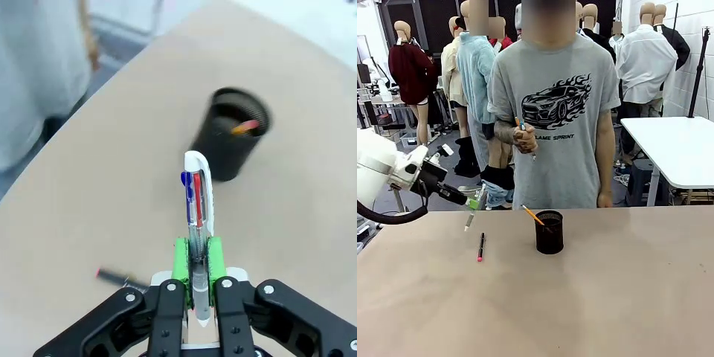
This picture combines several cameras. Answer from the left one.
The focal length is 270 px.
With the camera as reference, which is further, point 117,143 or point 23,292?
point 117,143

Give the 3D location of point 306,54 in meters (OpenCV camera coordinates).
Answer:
(0.353, -0.346, 0.634)

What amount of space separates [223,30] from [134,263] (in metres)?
0.565

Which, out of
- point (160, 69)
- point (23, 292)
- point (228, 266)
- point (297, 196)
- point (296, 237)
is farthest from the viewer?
point (160, 69)

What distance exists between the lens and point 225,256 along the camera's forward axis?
31.3cm

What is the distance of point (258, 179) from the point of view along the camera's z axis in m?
0.379

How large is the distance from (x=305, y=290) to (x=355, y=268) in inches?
4.35

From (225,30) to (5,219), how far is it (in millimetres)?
606

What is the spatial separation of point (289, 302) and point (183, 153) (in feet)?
0.992

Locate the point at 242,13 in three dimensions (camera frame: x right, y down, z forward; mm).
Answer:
(181, -480, 667)

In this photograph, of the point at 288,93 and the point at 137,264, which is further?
the point at 288,93

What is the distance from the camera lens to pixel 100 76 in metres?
1.717

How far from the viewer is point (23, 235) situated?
10.79 inches

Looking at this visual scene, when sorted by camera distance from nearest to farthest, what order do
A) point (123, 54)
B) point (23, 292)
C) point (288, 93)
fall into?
1. point (23, 292)
2. point (288, 93)
3. point (123, 54)

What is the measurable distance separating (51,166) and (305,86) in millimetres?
541

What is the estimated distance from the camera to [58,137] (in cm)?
34.7

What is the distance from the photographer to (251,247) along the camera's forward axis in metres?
0.325

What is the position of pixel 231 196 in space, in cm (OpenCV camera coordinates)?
(7.0, 2.3, 35.7)

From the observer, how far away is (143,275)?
284 mm

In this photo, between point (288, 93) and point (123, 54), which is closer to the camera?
point (288, 93)

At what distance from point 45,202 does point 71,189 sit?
37 millimetres

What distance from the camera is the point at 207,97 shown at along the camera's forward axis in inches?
17.44

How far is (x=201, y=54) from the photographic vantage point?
1.656 ft
